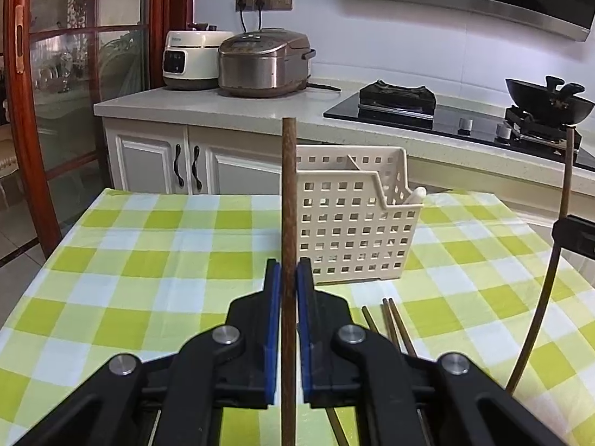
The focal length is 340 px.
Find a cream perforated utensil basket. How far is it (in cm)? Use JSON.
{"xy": [358, 211], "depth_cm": 34.3}
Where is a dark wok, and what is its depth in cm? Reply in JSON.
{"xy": [554, 106], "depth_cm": 64.6}
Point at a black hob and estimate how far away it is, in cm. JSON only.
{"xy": [479, 133], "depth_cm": 71.9}
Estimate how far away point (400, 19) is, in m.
1.07
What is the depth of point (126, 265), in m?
0.39
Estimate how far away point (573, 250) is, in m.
0.14
